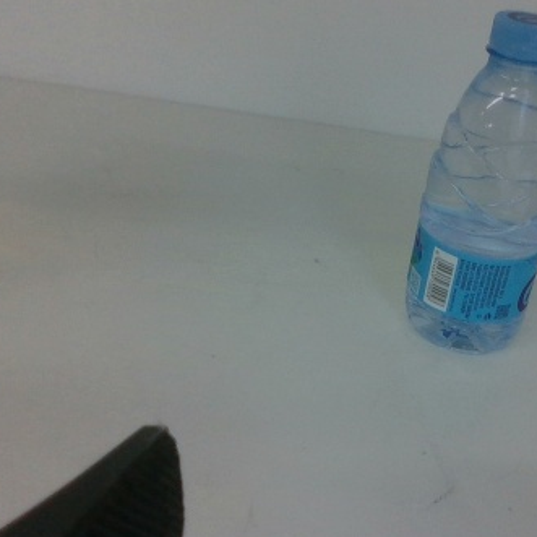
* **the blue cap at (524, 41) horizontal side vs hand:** right
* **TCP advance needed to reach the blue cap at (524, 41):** 8.7 inches
